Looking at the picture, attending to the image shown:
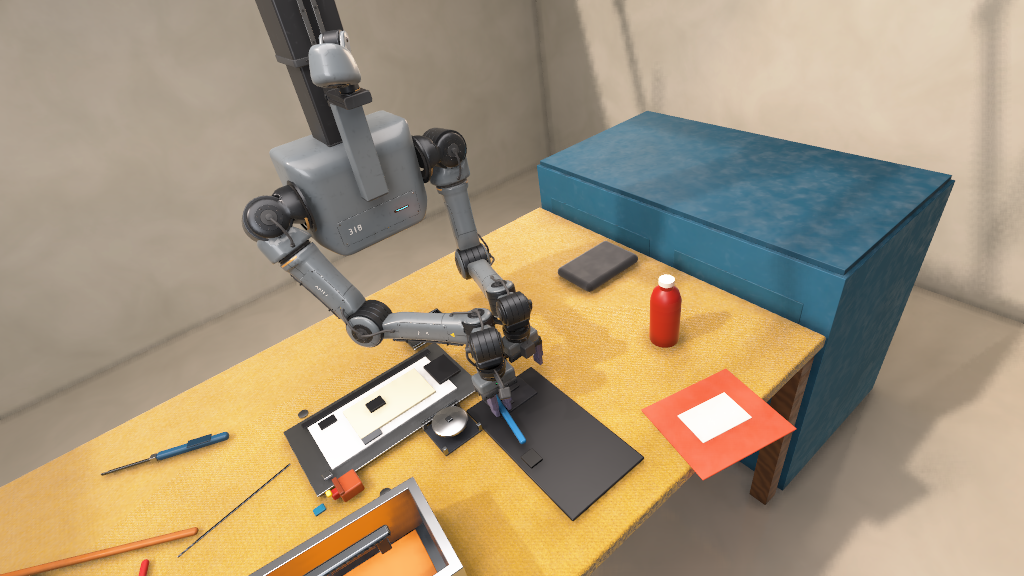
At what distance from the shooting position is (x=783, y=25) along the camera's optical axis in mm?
2464

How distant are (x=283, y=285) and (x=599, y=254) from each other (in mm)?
2379

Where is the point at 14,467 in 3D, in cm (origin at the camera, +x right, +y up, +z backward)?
(-231.1, -83.4, -241.6)

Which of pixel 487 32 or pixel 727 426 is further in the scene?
pixel 487 32

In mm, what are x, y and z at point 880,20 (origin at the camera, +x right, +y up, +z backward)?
(1532, 1112, -2162)

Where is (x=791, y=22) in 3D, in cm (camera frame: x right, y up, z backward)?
(130.6, 124.1, -243.1)

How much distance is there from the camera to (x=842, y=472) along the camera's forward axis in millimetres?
1841

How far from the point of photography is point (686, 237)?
5.313ft

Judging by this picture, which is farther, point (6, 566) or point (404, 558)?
point (6, 566)

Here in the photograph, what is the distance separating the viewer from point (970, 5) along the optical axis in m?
1.929

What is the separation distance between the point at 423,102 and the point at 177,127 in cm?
142.9

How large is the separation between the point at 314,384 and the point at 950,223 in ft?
8.845

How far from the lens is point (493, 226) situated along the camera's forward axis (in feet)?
11.783

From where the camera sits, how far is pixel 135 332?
2926 mm

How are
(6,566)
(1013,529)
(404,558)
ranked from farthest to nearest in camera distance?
(1013,529), (6,566), (404,558)

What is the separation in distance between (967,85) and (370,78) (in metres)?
2.917

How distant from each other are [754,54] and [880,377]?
165.2 centimetres

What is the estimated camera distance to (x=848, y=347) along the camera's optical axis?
5.148ft

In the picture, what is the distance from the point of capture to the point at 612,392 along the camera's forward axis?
132.4 centimetres

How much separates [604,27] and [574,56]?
354 mm

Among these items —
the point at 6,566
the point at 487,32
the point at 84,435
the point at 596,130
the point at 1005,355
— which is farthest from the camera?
the point at 596,130

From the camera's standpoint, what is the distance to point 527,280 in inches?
69.41

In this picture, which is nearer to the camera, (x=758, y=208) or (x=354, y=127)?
(x=354, y=127)
